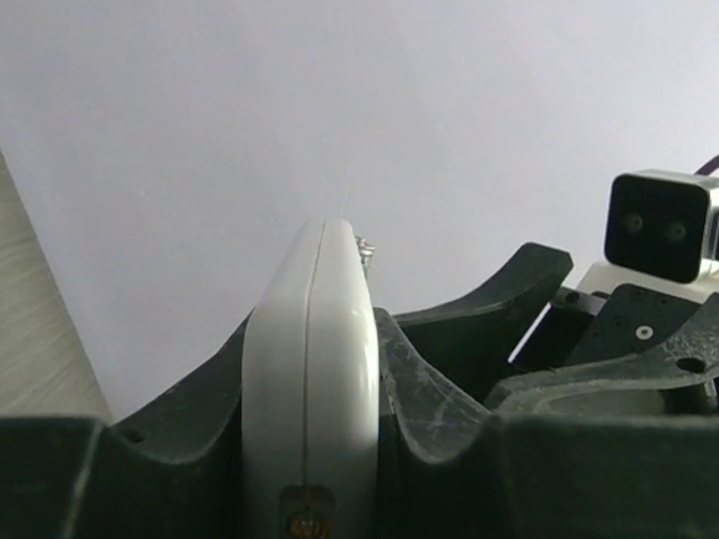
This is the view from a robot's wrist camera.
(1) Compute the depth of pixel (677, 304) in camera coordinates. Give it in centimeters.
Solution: 23.8
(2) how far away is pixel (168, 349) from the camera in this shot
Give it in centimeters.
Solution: 80.1
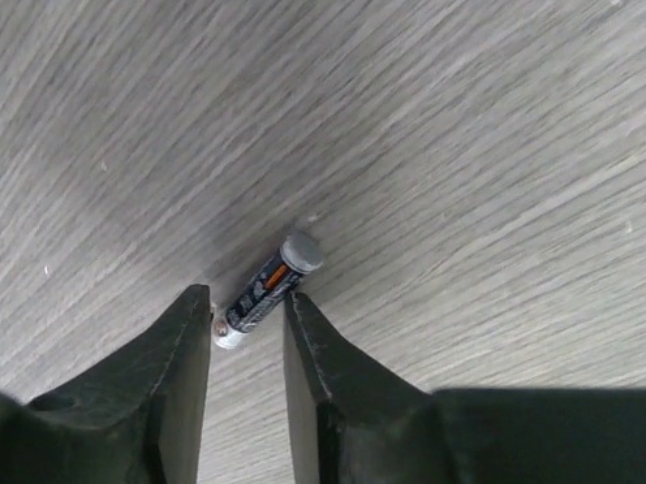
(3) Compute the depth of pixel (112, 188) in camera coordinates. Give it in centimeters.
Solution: 14.2
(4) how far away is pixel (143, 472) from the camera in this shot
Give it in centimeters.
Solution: 6.5
